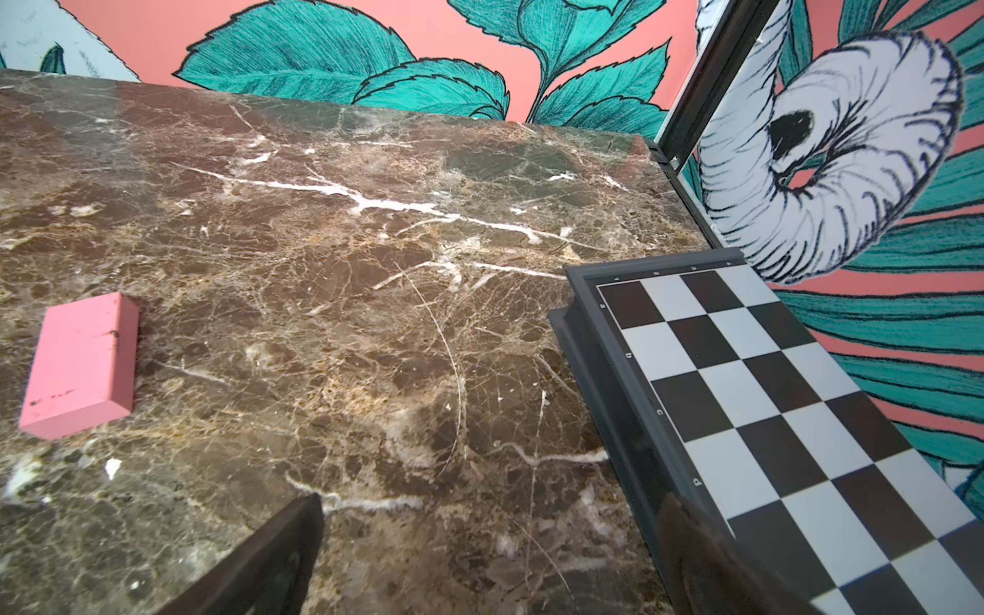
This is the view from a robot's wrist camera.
(1) How far should the end effector advance along its axis to be level with the black-and-white chessboard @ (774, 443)?
Solution: around 4.9 centimetres
(2) In 3D, how far are the fingertips from the magenta block?
Solution: around 18.5 centimetres
(3) side-to-side offset of the black-and-white chessboard from fingertips
Solution: right 12.4 centimetres
